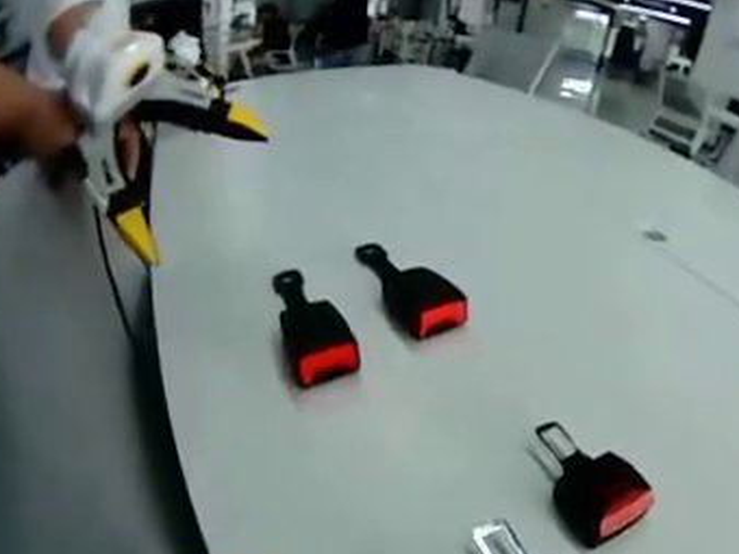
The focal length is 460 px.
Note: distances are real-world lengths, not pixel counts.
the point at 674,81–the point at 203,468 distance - 363.3 centimeters
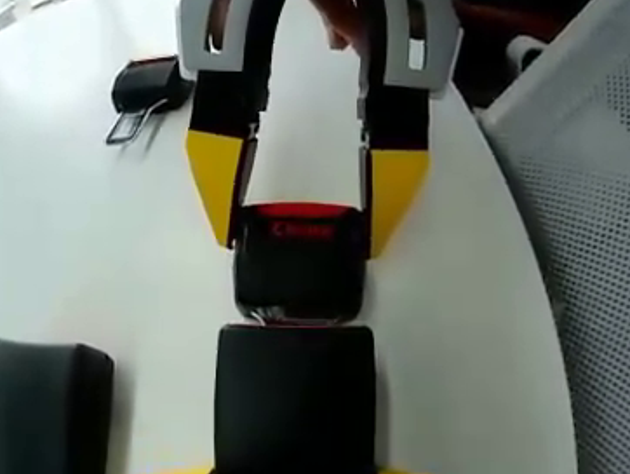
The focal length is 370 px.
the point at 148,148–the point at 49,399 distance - 14.7 centimeters
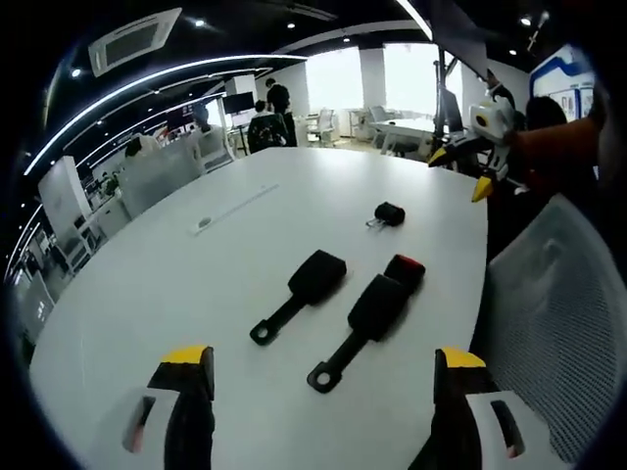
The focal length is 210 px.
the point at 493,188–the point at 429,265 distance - 17.8 centimeters
